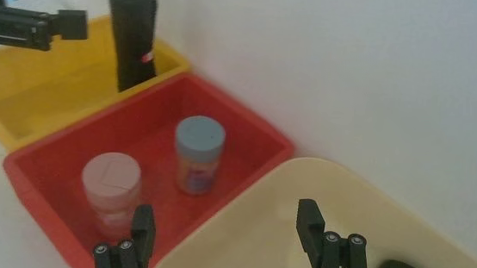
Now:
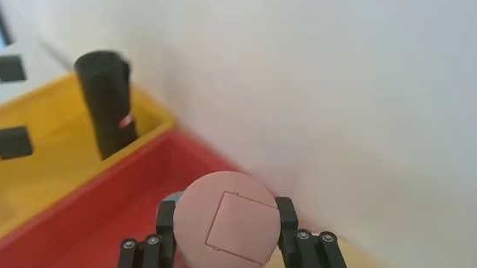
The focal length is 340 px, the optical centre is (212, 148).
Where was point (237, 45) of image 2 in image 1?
out of view
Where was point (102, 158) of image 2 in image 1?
[120, 90]
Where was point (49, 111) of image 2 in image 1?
[71, 52]
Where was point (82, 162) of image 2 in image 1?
[99, 100]
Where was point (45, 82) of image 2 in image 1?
hidden
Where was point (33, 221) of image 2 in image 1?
[63, 131]
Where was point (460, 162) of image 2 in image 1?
[441, 75]
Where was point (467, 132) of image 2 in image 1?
[448, 46]
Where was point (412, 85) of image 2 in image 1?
[407, 7]
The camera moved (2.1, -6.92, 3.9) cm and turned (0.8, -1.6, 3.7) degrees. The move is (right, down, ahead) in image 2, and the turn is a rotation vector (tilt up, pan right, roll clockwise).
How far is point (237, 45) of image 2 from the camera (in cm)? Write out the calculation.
In image 1: out of view, so can't triangulate
Depth by eye ~ 28.5 cm
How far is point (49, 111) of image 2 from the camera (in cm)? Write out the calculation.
In image 1: (71, 52)
Lens distortion: small
With the camera's turn undone = (71, 52) rotated by (-0.8, 1.6, -3.7) degrees = (77, 67)
Shift in y = 67 - 111 = -44 px
Pixels from centre = 67 - 148 = -81 px
Depth = (focal length * move down - pixels from centre * move ahead) / shift = (340 * (-6.92) - (-81) * 3.9) / (-44) = (-2352.8 - (-315.9)) / (-44) = -2036.9 / (-44) = 46.3 cm
